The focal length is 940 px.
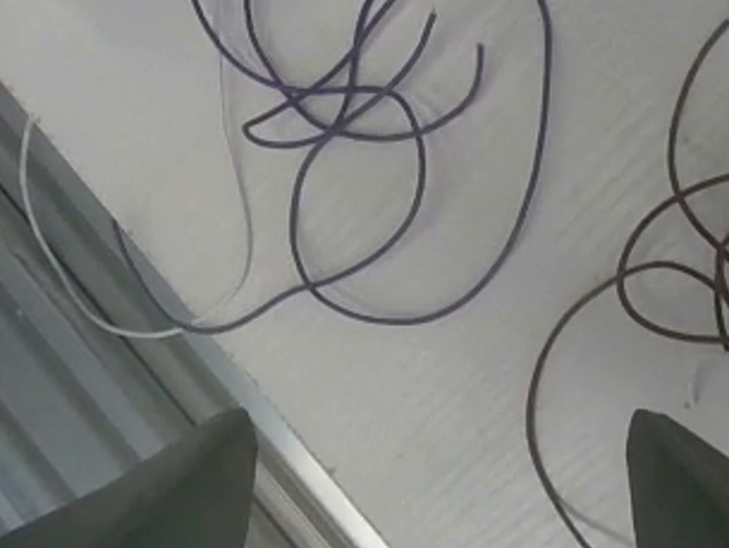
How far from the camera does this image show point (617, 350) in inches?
10.32

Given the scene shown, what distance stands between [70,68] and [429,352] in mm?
150

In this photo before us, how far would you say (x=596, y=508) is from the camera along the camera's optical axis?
0.876ft

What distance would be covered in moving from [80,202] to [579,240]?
0.166m

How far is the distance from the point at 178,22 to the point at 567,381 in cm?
16.3

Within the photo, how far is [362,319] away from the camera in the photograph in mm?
286

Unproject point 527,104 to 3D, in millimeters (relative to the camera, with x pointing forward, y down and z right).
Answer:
(267, -48, 47)

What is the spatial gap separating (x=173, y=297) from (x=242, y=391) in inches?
1.50

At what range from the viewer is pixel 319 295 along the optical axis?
0.943 feet

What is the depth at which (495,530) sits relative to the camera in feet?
0.912

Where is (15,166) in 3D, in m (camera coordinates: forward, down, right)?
(0.330, -0.036, -0.116)

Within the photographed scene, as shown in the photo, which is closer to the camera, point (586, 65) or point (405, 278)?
point (586, 65)

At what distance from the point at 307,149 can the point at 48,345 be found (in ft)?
0.381

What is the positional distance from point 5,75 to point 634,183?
20.9 cm

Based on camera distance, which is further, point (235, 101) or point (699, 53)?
point (235, 101)

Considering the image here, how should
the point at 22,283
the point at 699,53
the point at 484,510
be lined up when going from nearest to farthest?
the point at 699,53, the point at 484,510, the point at 22,283

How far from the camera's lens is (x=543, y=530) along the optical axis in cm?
27.3

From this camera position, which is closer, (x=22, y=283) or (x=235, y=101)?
(x=235, y=101)

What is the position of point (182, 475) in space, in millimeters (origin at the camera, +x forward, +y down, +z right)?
(119, 25, -22)

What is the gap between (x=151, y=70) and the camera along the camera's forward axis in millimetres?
307

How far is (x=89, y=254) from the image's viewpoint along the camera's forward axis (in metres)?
0.322

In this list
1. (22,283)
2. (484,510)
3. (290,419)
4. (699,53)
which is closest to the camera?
(699,53)

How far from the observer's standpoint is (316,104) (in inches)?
11.36
